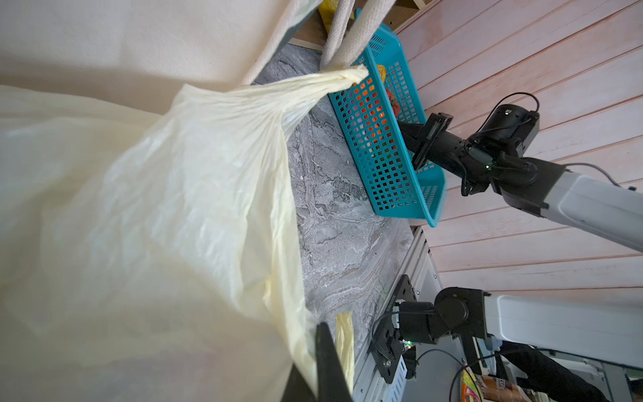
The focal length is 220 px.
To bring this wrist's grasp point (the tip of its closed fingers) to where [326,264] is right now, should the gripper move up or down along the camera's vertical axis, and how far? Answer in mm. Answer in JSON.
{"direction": "down", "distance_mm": 24}

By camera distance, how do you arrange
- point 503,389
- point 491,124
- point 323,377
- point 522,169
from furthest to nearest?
point 503,389, point 491,124, point 522,169, point 323,377

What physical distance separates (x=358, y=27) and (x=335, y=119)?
277 millimetres

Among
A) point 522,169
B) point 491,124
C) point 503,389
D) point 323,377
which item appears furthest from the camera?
point 503,389

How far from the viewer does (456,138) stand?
0.405 meters

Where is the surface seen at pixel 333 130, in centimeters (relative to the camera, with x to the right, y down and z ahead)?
(3.4, -13.1, 41.2)

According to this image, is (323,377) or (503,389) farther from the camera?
(503,389)

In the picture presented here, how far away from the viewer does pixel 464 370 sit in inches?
23.89

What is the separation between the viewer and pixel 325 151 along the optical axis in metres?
0.378

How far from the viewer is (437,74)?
1.768ft

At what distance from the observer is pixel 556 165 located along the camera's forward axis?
304 millimetres

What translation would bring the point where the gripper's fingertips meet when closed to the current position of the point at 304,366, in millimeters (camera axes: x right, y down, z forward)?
(-3, -5, -24)

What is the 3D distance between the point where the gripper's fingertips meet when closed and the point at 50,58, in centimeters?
16.7

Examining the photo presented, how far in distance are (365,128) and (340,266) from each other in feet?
0.730

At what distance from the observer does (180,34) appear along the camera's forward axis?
10.2cm

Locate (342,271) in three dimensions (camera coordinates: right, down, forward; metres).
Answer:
(0.041, 0.091, 0.340)

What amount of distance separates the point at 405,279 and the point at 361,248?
0.157m

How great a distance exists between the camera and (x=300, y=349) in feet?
0.248

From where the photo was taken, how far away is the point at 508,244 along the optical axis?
1.850 ft

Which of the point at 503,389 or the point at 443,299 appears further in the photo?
the point at 503,389

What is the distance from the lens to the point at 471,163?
1.244 ft

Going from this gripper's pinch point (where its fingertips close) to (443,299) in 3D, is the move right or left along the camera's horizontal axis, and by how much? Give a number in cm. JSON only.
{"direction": "right", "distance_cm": 20.4}

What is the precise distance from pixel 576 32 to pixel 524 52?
0.069 meters

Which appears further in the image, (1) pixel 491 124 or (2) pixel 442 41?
(2) pixel 442 41

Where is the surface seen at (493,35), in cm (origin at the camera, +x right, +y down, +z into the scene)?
(37.1, -33.3, 46.7)

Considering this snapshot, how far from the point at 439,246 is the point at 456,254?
4.5 cm

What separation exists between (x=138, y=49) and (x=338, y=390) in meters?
0.154
